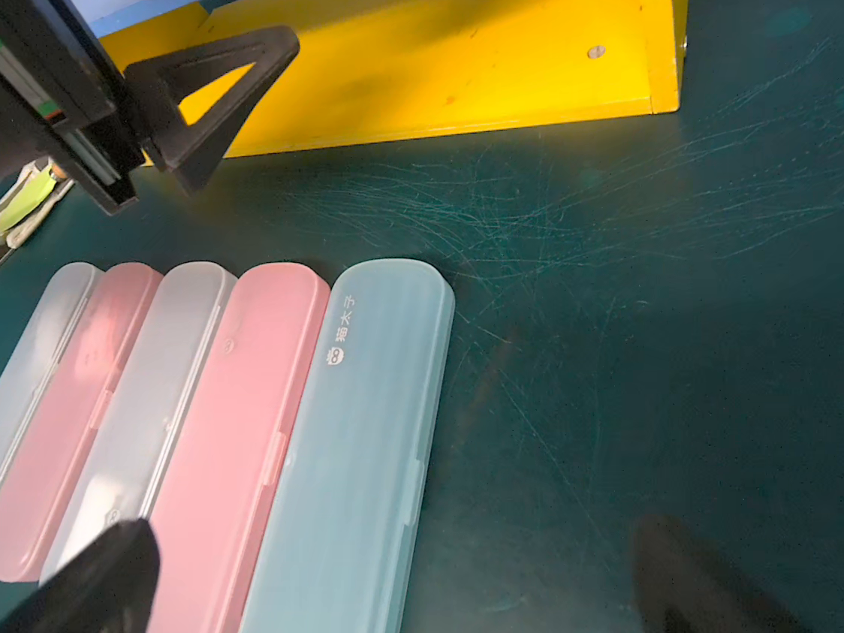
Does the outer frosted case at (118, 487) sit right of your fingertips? No.
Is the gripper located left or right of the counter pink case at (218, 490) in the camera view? Right.
